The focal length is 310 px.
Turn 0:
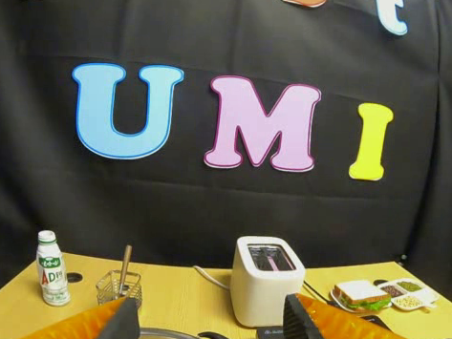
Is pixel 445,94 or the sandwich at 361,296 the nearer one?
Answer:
the sandwich at 361,296
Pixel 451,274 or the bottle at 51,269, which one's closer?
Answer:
the bottle at 51,269
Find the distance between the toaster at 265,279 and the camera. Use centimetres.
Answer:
55 cm
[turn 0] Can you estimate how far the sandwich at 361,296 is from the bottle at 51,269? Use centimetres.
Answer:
70 cm
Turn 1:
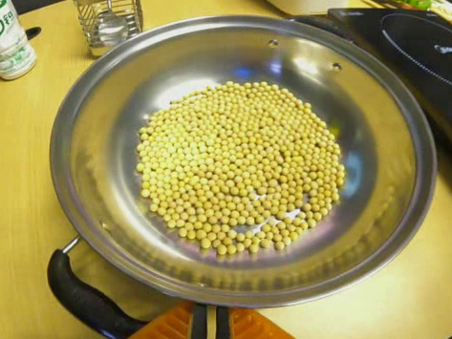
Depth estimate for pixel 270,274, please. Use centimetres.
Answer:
18 cm
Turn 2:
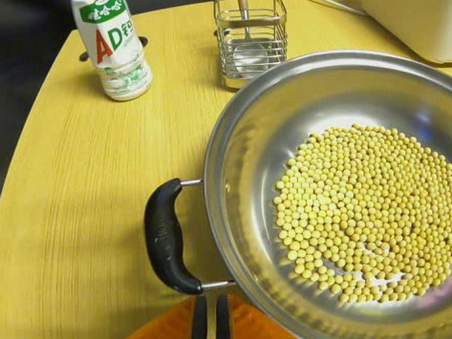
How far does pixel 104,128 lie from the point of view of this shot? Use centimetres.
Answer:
33 cm
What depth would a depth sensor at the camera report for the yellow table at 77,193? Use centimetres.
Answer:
27 cm
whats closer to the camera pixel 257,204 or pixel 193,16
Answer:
pixel 257,204
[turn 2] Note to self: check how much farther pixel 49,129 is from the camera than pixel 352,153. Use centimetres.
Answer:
7 cm
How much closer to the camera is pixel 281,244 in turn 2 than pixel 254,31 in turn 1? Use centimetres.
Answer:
4 cm
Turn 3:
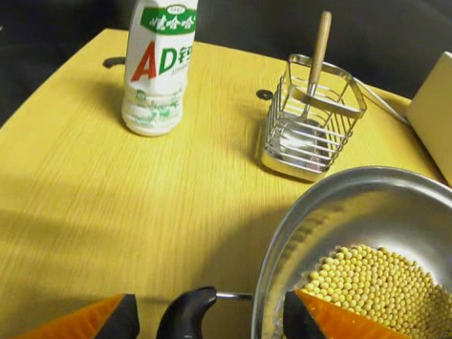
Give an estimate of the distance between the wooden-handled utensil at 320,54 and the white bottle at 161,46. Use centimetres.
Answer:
18 cm
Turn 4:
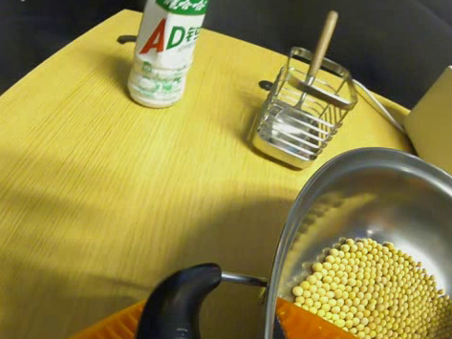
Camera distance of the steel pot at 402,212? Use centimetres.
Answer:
22 cm
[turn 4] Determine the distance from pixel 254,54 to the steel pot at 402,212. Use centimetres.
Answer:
43 cm
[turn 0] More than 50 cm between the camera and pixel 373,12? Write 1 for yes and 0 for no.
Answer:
1
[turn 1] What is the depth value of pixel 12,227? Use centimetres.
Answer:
22 cm
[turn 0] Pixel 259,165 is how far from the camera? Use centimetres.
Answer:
95 cm
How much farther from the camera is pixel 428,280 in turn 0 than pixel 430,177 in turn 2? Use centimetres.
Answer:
75 cm
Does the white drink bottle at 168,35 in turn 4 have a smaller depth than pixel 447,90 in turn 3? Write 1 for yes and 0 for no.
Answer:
1
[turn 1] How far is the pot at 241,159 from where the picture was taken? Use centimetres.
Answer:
25 cm
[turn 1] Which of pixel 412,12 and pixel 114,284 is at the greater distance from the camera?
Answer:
pixel 412,12
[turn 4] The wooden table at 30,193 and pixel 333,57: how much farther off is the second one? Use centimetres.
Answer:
42 cm
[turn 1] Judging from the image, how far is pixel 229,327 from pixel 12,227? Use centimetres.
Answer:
22 cm
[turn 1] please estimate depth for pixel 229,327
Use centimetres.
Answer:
11 cm
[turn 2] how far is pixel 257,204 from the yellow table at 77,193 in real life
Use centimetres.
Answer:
17 cm
